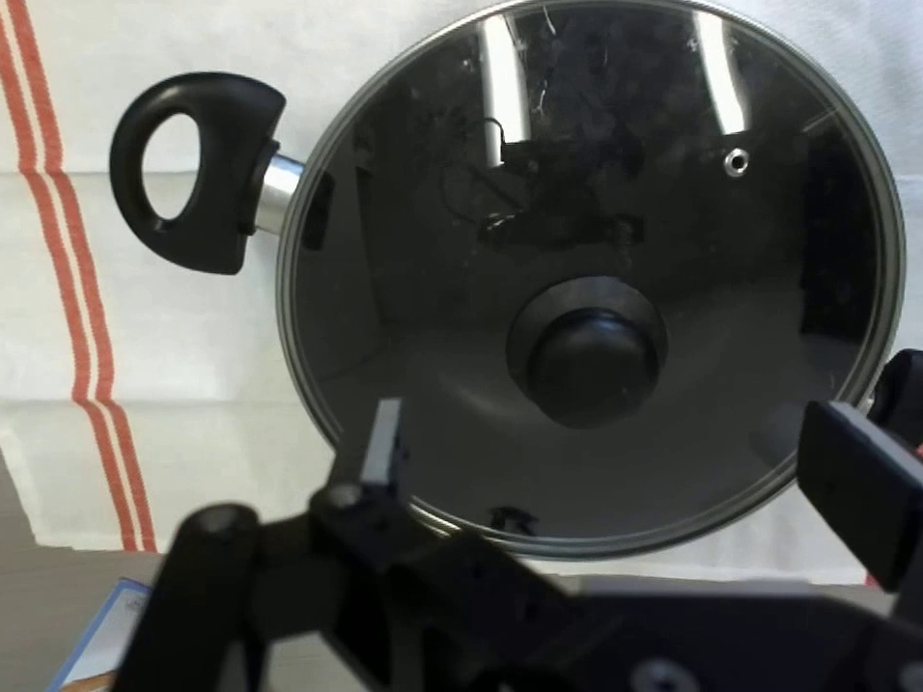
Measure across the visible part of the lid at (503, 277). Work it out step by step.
Physical span ≈ 24.6 cm
Edges: (279, 277), (902, 277)
Apparent span = 902 - 279 = 623 px
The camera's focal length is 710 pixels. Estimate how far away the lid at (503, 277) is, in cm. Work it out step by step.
Distance from the camera = focal length · physical span / apparent span = 710 · 24.6 / 623 = 28.0 cm
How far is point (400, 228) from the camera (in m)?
0.27
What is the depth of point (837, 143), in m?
0.25
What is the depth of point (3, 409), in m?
0.46
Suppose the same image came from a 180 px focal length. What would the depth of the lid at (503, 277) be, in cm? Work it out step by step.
Distance from the camera = focal length · physical span / apparent span = 180 · 24.6 / 623 = 7.1 cm
